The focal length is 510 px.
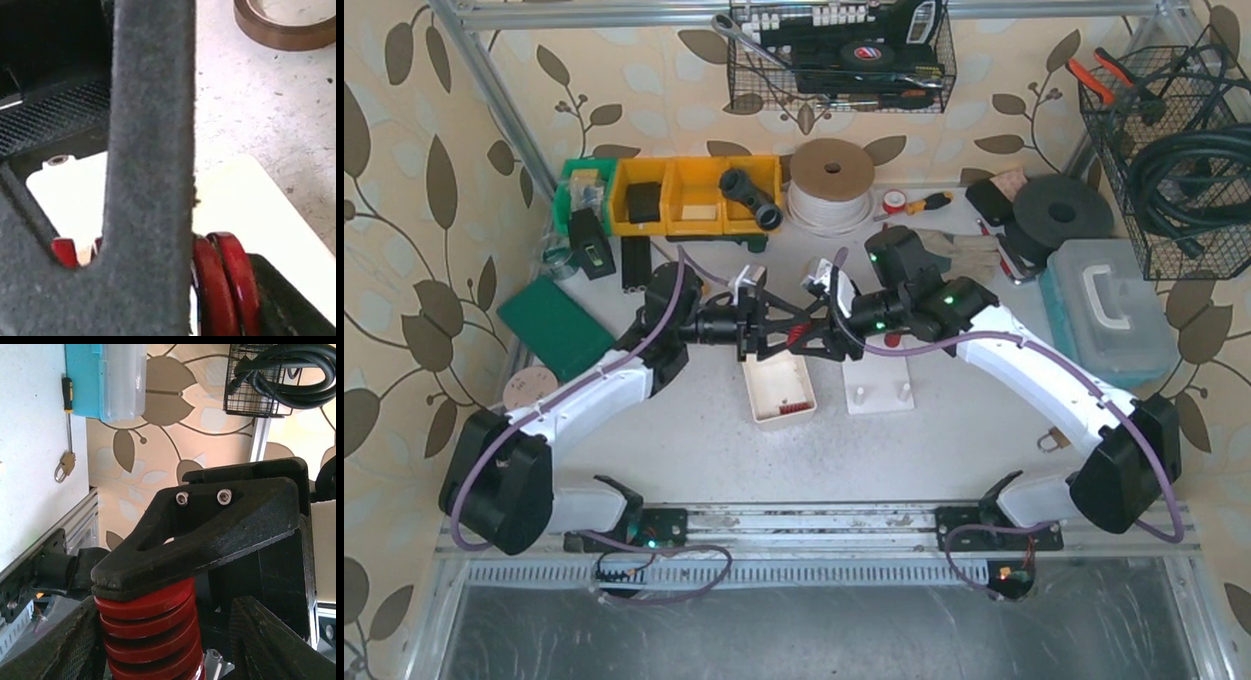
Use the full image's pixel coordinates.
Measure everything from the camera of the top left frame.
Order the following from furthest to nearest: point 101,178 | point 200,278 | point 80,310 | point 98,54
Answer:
point 101,178 > point 98,54 > point 200,278 > point 80,310

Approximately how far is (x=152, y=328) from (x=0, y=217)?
0.077 feet

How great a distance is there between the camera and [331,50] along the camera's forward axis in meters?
0.406

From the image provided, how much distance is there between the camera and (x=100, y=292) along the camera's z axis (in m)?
0.063

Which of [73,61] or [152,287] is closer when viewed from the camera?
[152,287]

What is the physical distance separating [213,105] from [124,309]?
34.2 centimetres

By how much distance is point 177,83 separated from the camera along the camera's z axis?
0.066 meters

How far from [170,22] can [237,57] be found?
0.356 meters

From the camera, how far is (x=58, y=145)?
123 mm

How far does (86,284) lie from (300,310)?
3.0 cm

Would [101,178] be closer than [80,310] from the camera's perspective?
No

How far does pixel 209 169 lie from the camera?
375 millimetres

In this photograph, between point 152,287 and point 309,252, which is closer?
point 152,287

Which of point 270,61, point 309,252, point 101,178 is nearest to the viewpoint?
point 309,252

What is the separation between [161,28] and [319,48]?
1.206 ft

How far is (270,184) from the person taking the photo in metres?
0.364

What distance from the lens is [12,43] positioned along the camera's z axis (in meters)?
0.104

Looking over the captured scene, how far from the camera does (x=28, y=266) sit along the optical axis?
2.52 inches

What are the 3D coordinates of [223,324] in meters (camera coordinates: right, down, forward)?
(0.007, 0.022, 0.076)

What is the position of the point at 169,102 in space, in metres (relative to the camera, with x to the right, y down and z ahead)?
(0.000, -0.008, 0.066)

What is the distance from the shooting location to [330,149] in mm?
371

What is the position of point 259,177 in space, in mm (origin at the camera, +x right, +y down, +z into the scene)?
(62, 5, 367)
